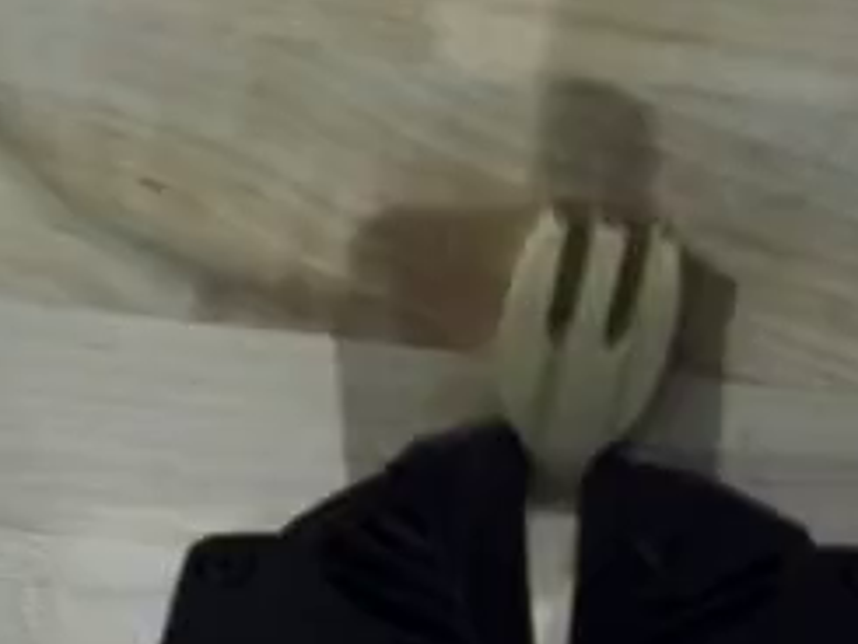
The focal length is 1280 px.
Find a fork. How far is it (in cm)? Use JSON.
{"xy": [579, 327], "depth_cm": 19.9}
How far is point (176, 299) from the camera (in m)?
0.192
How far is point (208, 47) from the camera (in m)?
0.170
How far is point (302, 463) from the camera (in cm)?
20.9
